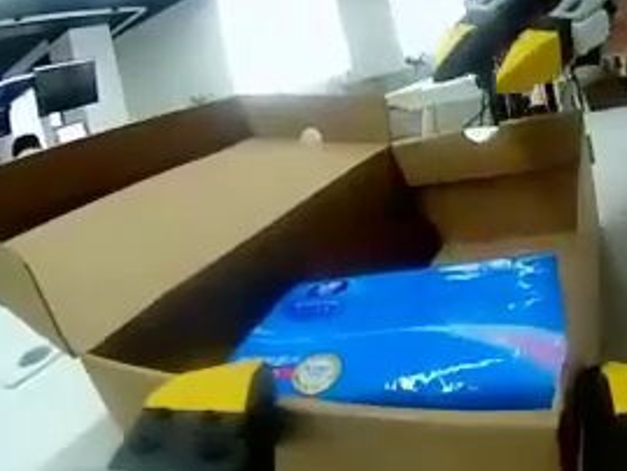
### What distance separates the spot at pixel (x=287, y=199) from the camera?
The depth is 27.3 centimetres.

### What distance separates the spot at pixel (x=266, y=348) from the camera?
The depth is 18.9 centimetres.

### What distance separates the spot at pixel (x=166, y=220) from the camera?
The depth is 25.3 centimetres.

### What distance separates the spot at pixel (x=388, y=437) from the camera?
The depth is 9.5 centimetres.

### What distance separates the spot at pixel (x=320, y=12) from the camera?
The depth is 459.4 centimetres.

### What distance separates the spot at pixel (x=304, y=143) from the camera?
The depth is 40.0 centimetres.

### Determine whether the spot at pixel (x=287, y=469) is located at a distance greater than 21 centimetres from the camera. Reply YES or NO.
NO

